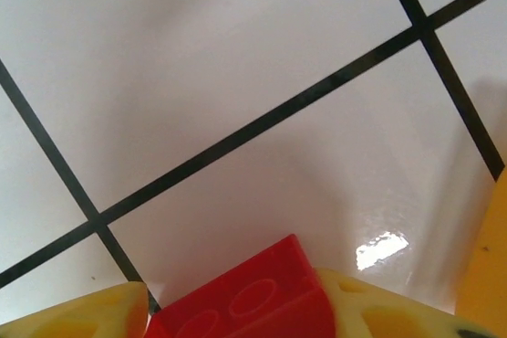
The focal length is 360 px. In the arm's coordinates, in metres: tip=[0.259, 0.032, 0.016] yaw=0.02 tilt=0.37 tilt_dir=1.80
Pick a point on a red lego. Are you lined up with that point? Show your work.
Red lego: at (252, 315)
Spot straight below the gripper: (222, 296)
Gap right in the picture: about 0.008 m
Gap up in the picture: about 0.002 m
Picture right, in the arm's axes = (cos(yaw), sin(yaw)) = (cos(0.02), sin(0.02)) = (1.000, 0.020)
Picture up, in the arm's axes = (-sin(yaw), cos(yaw)) = (-0.020, 1.000)
Move = gap right * picture right + gap up * picture up = 0.008 * (1.000, 0.020) + 0.002 * (-0.020, 1.000) = (0.008, 0.002) m
Target = tip + move = (0.259, 0.032) + (0.008, 0.002) = (0.267, 0.034) m
Distance to move = sqrt(0.008^2 + 0.002^2) = 0.008 m
Lined up (within 0.02 m)? 0.008 < 0.02, so yes
